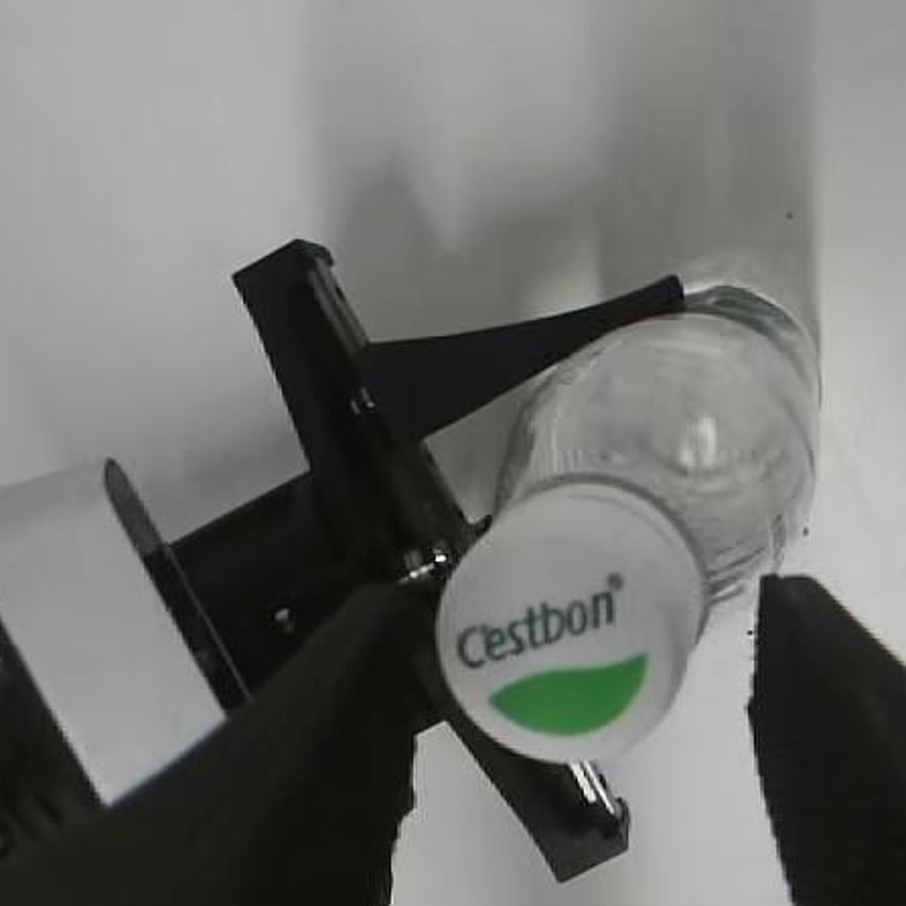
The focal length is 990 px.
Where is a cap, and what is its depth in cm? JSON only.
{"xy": [574, 609], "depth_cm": 12.7}
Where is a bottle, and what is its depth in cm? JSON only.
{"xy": [659, 463], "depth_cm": 16.1}
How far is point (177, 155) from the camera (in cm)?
30.8
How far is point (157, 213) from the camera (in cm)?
31.6
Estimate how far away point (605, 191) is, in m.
0.279
